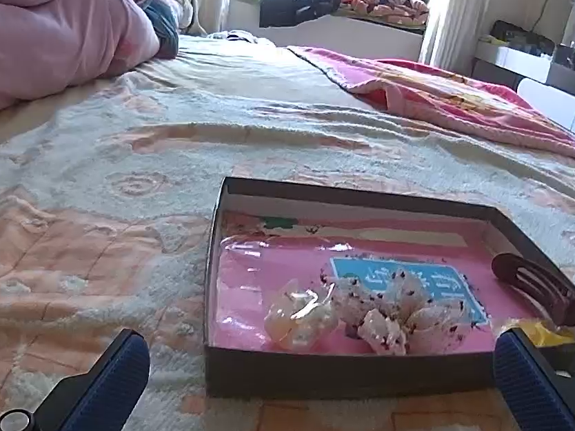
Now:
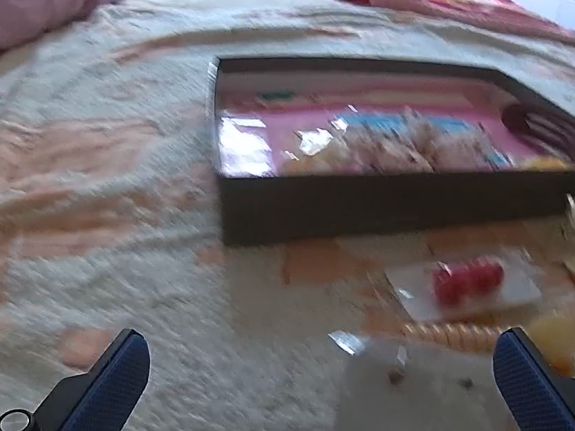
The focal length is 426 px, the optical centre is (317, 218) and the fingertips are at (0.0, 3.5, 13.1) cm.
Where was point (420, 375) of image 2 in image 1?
out of view
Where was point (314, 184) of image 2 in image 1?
[291, 360]
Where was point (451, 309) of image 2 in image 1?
out of view
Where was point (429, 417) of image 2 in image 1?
out of view
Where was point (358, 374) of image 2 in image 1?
out of view
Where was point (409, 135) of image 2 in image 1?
[394, 298]
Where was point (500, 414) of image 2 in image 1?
out of view
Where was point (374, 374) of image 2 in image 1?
out of view
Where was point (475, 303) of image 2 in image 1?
out of view
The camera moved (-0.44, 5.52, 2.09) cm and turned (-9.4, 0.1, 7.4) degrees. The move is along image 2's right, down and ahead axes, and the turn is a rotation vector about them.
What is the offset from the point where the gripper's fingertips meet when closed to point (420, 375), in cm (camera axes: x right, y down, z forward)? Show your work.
Same point in image 1: out of view, so can't triangulate
Depth ≈ 13.0 cm
Right of the camera ≈ 3.4 cm
Down from the camera ≈ 5.1 cm
Offset = (right, down, depth) − fingertips = (3.4, 5.1, 13.0) − (0.0, 3.5, 13.1) = (3.4, 1.6, -0.1) cm
Is that point where the fingertips would close? maybe
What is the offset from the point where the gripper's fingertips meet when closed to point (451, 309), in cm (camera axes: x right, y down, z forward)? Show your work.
Same point in image 1: out of view, so can't triangulate
Depth ≈ 17.1 cm
Right of the camera ≈ 5.7 cm
Down from the camera ≈ 3.9 cm
Offset = (right, down, depth) − fingertips = (5.7, 3.9, 17.1) − (0.0, 3.5, 13.1) = (5.7, 0.4, 4.0) cm
Is that point where the fingertips would close? no
